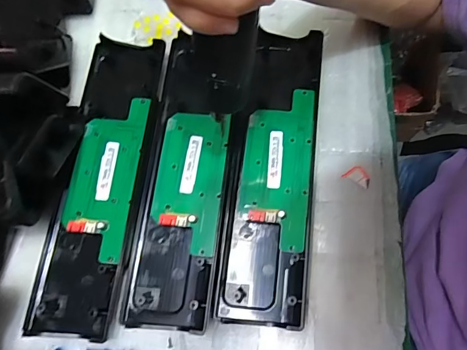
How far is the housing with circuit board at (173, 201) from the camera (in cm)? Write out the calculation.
Edge pixels: (186, 36), (132, 327)
Real size ≈ 24.0 cm
Size in the image = sqrt((186 - 132)^2 + (327 - 36)^2) = 296 px
Focal length ≈ 380 px
Distance = focal length * real size / size in the image = 380 * 24.0 / 296 = 30.8 cm
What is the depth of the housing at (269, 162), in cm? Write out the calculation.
Edge pixels: (278, 36), (258, 324)
Real size ≈ 23.7 cm
Size in the image = sqrt((278 - 258)^2 + (324 - 36)^2) = 289 px
Distance = focal length * real size / size in the image = 380 * 23.7 / 289 = 31.2 cm
